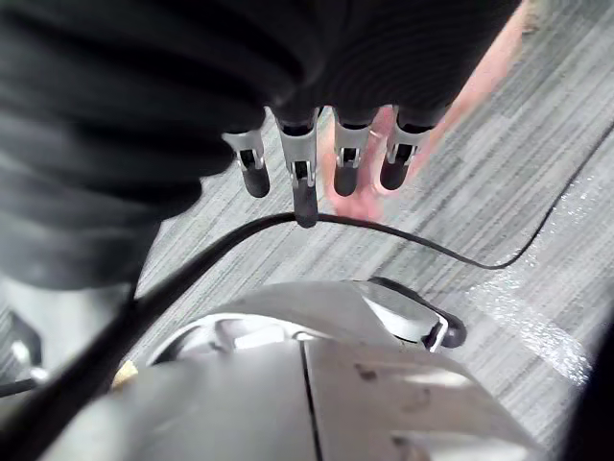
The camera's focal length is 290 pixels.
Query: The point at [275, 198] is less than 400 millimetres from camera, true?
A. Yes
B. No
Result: B
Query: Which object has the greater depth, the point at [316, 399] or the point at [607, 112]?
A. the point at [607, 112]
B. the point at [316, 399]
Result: A
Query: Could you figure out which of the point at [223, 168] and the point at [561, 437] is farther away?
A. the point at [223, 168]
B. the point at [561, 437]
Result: B
